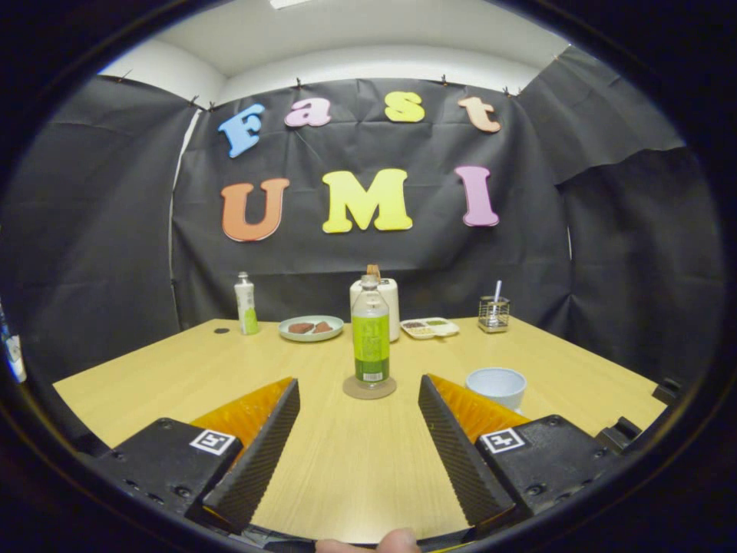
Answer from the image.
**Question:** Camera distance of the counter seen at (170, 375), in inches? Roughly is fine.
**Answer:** That's 12 inches.

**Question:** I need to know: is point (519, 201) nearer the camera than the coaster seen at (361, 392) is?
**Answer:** Nope

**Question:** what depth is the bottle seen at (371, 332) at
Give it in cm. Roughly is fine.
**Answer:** Its depth is about 37 centimeters.

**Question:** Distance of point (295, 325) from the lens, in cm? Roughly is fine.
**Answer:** 75 centimeters.

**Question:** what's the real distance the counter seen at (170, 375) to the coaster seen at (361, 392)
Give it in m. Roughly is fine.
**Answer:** roughly 0.37 meters

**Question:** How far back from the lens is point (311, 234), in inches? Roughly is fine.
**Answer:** Estimated at 35 inches.

